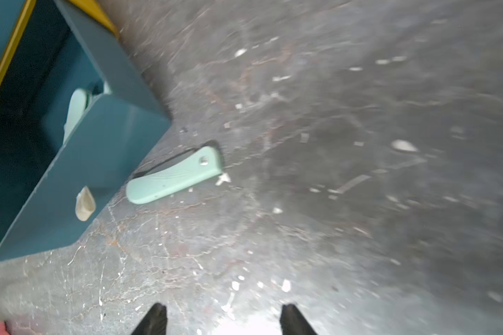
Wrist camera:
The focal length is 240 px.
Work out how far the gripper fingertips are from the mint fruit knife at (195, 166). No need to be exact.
About 4 inches straight-line.
